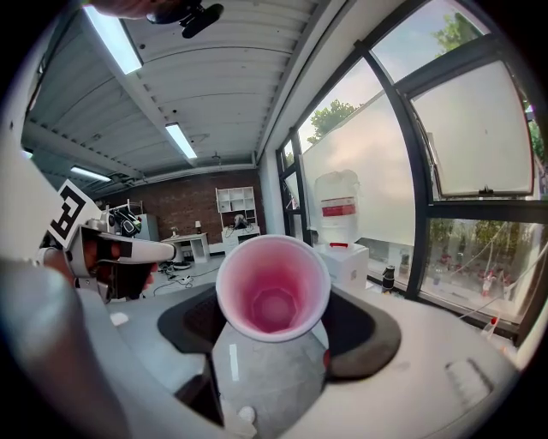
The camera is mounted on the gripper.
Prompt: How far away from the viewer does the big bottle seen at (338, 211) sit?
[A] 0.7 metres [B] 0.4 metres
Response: A

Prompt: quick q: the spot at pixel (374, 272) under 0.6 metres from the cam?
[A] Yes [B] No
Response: B

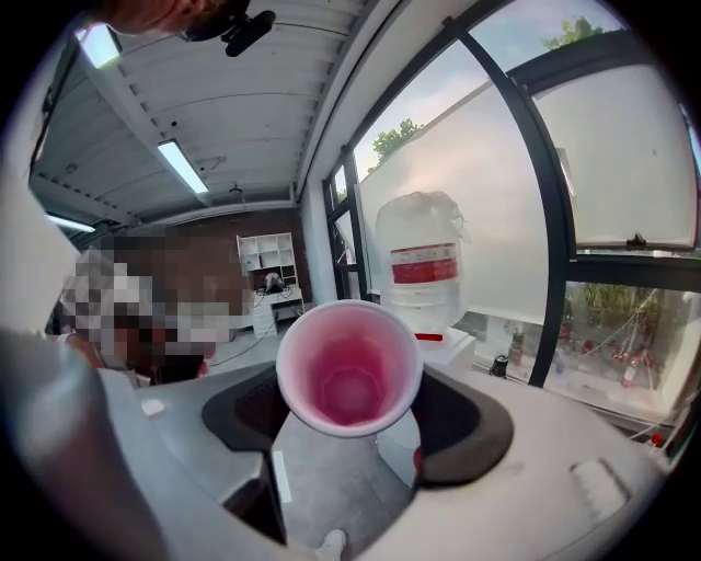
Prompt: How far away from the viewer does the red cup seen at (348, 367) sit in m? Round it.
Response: 0.1 metres

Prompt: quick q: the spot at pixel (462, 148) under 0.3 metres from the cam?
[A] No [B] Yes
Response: A

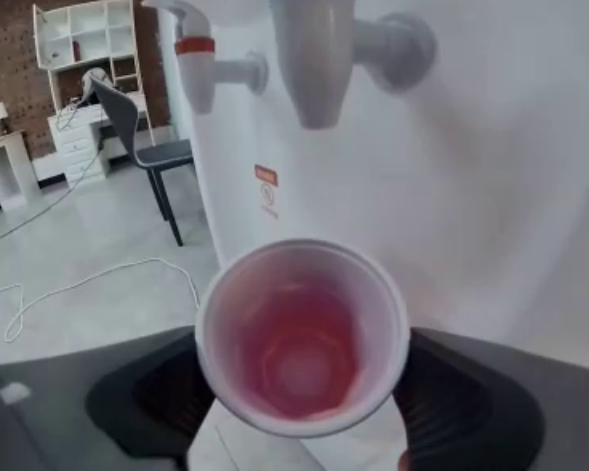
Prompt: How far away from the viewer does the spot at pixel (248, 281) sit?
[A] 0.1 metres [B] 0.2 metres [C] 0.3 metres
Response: A

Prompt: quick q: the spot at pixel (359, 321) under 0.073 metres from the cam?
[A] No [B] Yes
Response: A

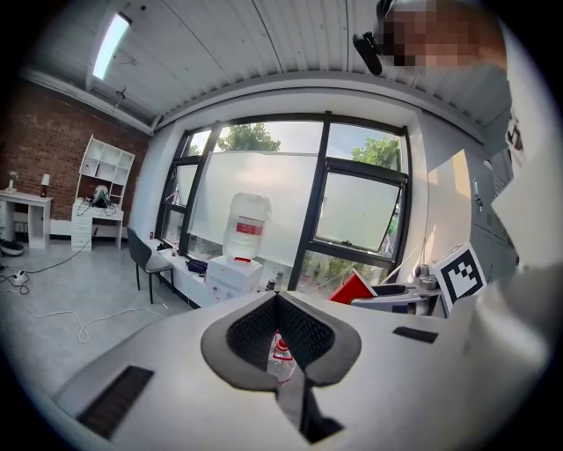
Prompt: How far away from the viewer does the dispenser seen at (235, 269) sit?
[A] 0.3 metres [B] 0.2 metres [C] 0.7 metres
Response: C

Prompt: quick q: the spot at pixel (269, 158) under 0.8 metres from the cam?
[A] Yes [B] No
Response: B

